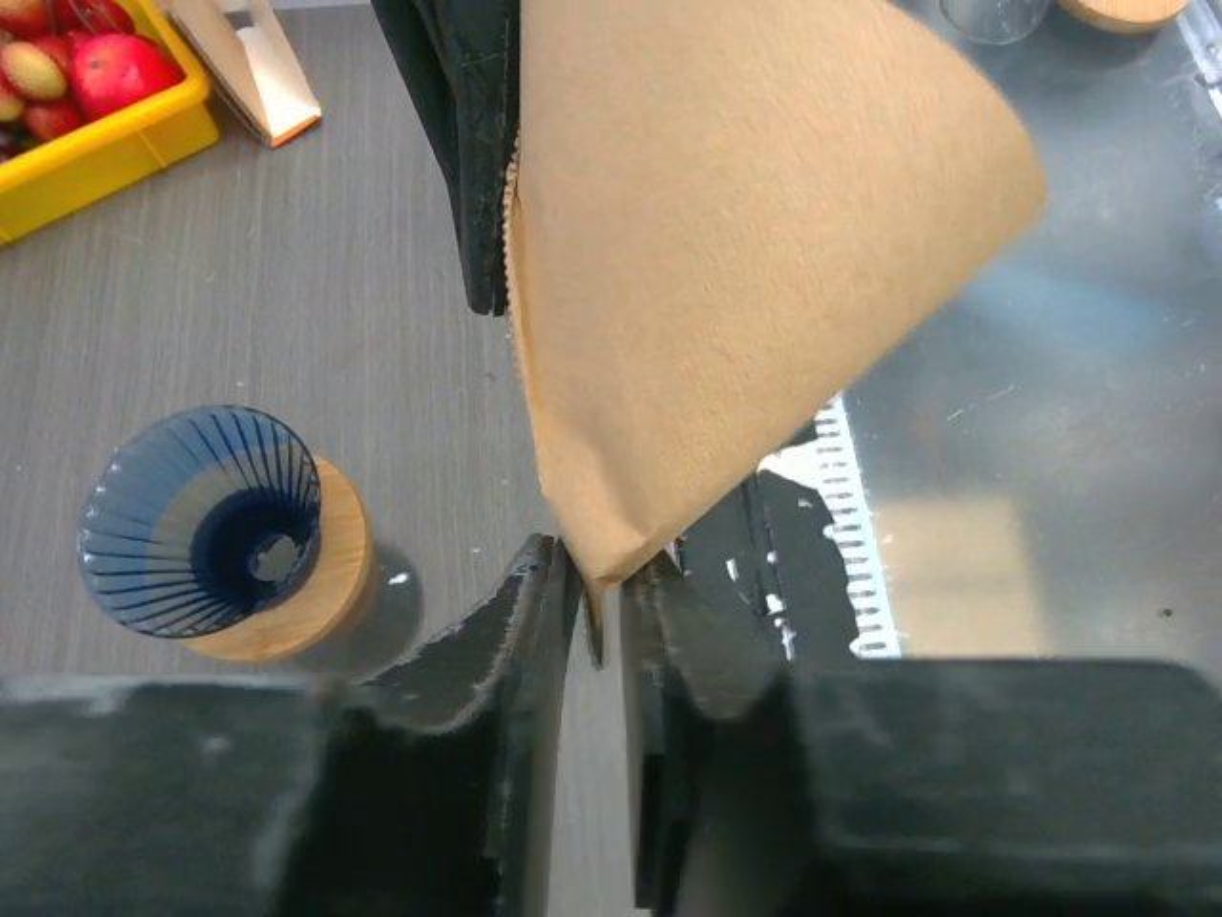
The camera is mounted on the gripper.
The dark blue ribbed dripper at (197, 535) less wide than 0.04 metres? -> No
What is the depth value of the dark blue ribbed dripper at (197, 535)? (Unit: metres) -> Looking through the camera, the dark blue ribbed dripper at (197, 535) is about 0.334 metres away.
